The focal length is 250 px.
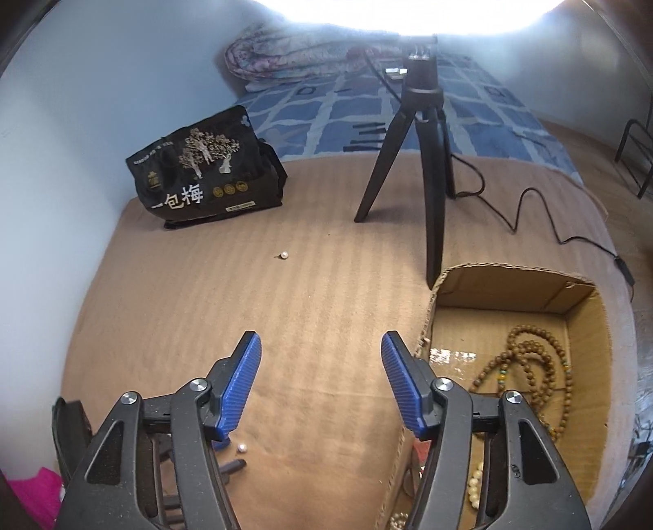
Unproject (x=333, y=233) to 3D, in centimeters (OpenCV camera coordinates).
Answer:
(1.4, -4.3, 28.8)

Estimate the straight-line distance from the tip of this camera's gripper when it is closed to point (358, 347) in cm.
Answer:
9.6

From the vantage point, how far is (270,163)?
0.302m

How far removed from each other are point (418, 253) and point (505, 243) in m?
0.107

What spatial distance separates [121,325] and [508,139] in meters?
0.750

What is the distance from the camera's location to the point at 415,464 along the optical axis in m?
0.137

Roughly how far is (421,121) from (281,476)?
30.6 cm

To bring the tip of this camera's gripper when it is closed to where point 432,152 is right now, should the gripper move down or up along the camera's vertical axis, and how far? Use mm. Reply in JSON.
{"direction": "up", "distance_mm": 124}

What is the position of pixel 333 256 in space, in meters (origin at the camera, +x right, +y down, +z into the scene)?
(0.013, -0.015, 0.272)

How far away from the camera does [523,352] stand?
0.150 metres

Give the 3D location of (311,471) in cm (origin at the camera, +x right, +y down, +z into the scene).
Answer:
(-0.9, 16.9, 16.2)

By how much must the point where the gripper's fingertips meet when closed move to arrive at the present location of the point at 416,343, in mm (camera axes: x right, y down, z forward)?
(82, 28, 73)

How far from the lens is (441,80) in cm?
52.6

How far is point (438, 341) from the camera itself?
0.624 ft

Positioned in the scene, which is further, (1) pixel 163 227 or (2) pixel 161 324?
(1) pixel 163 227

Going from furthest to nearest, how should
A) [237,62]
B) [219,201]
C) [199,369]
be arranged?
[237,62] > [219,201] > [199,369]

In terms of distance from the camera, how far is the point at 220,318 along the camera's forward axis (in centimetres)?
26.5

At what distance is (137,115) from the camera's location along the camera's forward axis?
0.440 metres

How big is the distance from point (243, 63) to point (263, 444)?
1.048 metres

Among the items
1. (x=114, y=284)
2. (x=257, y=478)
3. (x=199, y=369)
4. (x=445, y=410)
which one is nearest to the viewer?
(x=445, y=410)

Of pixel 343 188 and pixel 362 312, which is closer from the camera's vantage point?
pixel 362 312

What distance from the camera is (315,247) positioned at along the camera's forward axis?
283mm

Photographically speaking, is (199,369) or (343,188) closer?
(199,369)

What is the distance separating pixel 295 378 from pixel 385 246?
0.535 ft

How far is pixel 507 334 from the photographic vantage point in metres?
0.172

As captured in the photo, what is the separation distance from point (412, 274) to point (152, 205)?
388 millimetres

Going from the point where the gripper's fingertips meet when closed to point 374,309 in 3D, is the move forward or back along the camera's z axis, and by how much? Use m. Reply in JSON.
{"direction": "forward", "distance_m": 0.100}
